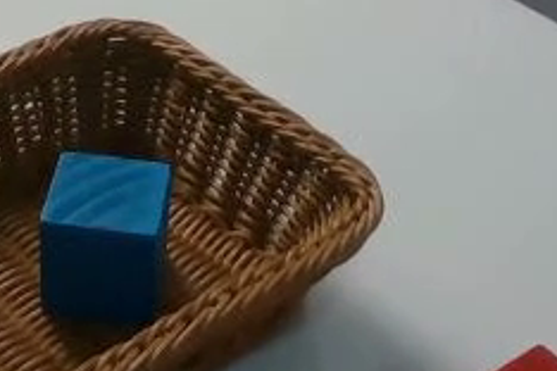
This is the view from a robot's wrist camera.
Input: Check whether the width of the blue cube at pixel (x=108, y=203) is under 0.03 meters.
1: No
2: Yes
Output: 1
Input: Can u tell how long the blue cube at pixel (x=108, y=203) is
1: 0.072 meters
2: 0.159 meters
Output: 1
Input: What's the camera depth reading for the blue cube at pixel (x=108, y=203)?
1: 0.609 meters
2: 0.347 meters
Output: 1
